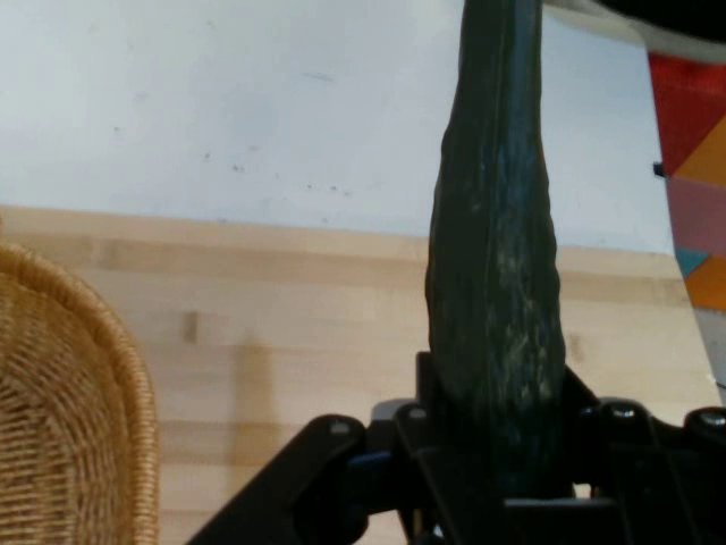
- Which is further off, the spot at pixel (13, 321) or the spot at pixel (616, 24)? Answer in a sentence.
- The spot at pixel (616, 24) is farther.
- Which is further off, the spot at pixel (618, 38) or the spot at pixel (163, 170)? Answer in a sentence.
- The spot at pixel (618, 38) is farther.
- Which is further off, the spot at pixel (491, 403) or the spot at pixel (649, 354)? Answer in a sentence.
- The spot at pixel (649, 354) is farther.
- Estimate the camera's range to the spot at pixel (524, 365). (Unit: cm) No need to be exact. Tell me briefly.
- Close to 15 centimetres.
- Estimate the real-world distance between the spot at pixel (163, 170) and the spot at pixel (649, 354). (Unit: cm) No need to be exact. Answer in a sentence.
- It comes to 36 centimetres.
